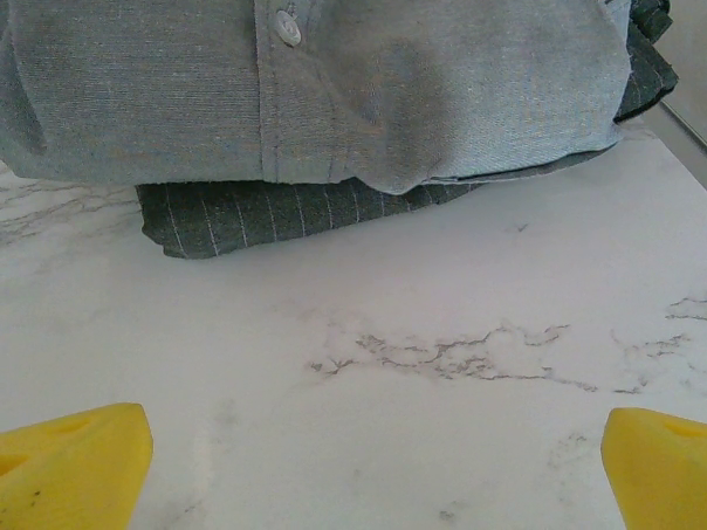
the medium grey shirt seen at (351,74) relative to gripper: 0 inches to the left, 2 inches up and 4 inches forward
the darker charcoal shirt seen at (268,220) lateral side relative to the gripper: Left
forward end effector travel left to the darker charcoal shirt seen at (268,220): 4 inches
